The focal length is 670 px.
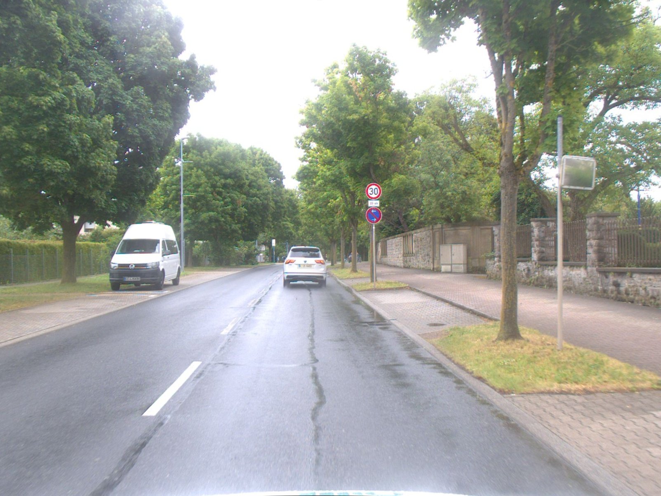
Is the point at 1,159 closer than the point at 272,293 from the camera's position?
Yes

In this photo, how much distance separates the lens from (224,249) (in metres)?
61.7

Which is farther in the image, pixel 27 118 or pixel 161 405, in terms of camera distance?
pixel 27 118

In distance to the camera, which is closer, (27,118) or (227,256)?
(27,118)

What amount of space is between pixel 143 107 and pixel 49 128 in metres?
8.55

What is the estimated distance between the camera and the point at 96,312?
50.4ft

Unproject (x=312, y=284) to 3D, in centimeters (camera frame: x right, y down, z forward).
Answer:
(-76, 150, 2841)

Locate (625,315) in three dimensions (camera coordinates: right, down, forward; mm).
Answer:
(5453, 1200, 12470)

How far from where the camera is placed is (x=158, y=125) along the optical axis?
82.9 feet

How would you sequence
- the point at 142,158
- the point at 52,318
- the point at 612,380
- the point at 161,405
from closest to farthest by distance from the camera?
the point at 161,405
the point at 612,380
the point at 52,318
the point at 142,158

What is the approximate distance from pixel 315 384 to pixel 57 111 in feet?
41.7

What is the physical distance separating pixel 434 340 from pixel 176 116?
1984 cm

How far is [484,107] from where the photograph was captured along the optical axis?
26511 mm

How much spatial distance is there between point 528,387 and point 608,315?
20.8 feet

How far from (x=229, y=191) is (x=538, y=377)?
4672cm

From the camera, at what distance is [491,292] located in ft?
62.1

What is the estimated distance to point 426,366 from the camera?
28.9 feet

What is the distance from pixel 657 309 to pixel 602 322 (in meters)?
2.27

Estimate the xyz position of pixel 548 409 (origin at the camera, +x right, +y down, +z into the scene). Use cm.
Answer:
(207, 147, 641)

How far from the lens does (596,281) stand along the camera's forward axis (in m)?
17.2

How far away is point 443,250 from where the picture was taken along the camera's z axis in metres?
35.8

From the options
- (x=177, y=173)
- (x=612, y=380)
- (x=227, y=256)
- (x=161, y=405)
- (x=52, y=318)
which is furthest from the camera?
(x=227, y=256)

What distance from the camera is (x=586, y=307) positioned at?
14140 millimetres
